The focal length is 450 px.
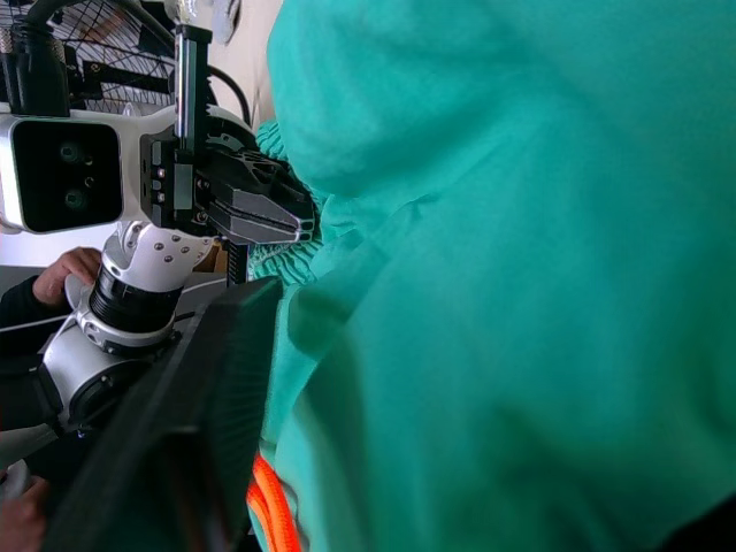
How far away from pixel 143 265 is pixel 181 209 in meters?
0.114

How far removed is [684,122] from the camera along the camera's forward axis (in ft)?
0.258

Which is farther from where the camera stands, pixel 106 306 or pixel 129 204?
pixel 106 306

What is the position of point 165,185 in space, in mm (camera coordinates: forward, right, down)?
(188, -85, -37)

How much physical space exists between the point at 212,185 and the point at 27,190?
6.5 cm

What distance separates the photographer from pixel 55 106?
0.645ft

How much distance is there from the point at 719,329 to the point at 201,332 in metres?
0.082

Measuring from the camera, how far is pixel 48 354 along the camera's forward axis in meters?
0.332

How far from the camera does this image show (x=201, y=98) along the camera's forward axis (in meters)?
0.193

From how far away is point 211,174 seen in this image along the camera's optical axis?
0.184 meters

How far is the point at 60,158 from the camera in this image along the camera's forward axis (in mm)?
171

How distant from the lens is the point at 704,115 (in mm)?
77

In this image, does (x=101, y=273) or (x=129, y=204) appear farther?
(x=101, y=273)

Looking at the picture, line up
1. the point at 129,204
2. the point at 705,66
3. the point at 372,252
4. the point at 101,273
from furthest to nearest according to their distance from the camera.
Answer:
the point at 101,273 > the point at 129,204 > the point at 372,252 > the point at 705,66

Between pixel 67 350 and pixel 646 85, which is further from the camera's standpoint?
pixel 67 350

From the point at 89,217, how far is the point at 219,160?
0.186 ft

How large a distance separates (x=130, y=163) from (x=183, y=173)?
0.028 meters

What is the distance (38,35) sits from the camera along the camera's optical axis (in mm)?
192

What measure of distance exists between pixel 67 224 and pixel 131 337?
167 millimetres

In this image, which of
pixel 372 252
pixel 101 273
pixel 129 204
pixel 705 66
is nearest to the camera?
pixel 705 66

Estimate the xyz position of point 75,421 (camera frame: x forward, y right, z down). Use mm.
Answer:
(312, -205, 103)

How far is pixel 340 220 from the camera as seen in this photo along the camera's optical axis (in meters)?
0.151

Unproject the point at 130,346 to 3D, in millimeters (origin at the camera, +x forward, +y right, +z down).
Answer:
(324, -173, 53)
